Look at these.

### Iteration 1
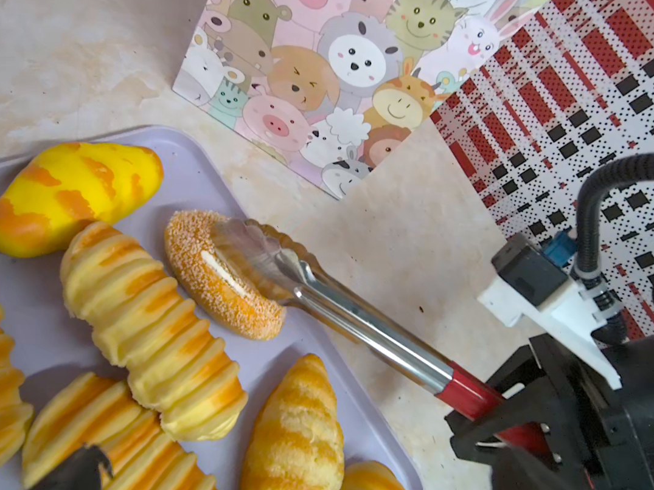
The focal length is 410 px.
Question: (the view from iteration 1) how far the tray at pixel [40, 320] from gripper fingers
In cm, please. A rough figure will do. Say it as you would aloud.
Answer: twenty-two centimetres


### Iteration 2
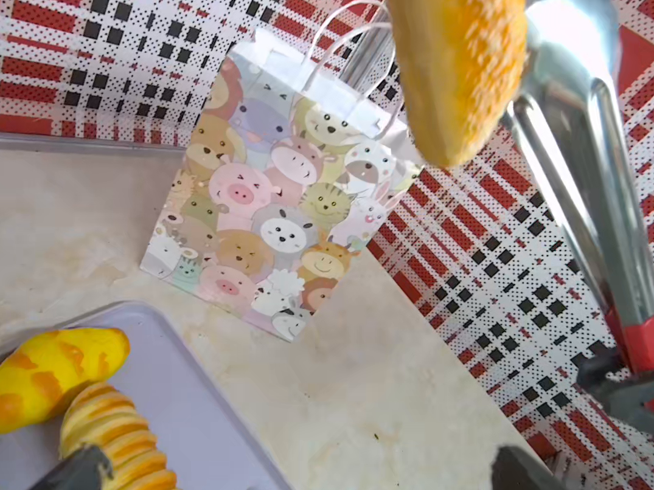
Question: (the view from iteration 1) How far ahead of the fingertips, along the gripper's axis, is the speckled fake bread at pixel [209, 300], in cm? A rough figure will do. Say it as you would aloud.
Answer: eighteen centimetres

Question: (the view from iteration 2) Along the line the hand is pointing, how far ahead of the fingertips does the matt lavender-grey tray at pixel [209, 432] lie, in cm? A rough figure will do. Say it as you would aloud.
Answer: twenty-one centimetres

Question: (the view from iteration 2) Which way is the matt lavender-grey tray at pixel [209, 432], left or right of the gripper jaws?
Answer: left

